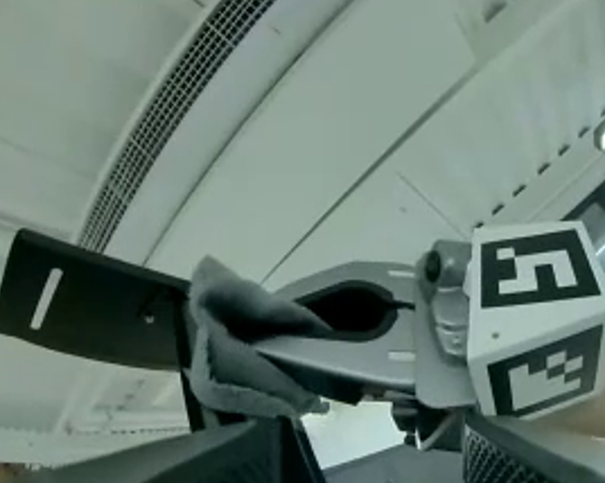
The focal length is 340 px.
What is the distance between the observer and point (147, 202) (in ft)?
3.56

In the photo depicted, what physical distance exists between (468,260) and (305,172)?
109.0cm

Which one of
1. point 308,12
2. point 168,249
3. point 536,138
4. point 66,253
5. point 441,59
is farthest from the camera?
point 536,138

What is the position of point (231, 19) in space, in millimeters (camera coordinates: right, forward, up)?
(-201, 818, 574)

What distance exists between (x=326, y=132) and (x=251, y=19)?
430 millimetres

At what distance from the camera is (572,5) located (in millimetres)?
1061

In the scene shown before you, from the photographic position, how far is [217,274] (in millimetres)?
166

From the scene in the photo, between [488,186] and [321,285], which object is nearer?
[321,285]

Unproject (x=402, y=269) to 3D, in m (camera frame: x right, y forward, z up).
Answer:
(0.062, 0.205, -0.017)

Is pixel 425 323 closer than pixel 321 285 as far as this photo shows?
Yes

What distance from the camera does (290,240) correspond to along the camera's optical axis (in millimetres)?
1445

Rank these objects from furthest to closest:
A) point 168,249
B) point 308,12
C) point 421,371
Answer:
point 168,249 → point 308,12 → point 421,371

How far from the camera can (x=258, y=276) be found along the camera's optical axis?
5.073 feet

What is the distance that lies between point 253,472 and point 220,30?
0.99 m

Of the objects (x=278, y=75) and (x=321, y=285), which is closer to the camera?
(x=321, y=285)

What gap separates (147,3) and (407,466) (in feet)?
4.28

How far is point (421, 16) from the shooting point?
899mm

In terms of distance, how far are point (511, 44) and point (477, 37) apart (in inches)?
6.67

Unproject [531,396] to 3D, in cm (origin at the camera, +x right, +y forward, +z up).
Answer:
(9.8, 11.8, -6.8)

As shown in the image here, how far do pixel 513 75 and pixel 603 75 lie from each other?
3.250 ft

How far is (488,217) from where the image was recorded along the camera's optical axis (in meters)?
2.57

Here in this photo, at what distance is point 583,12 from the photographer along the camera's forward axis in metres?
1.29

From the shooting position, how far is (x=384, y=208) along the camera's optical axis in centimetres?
202.0
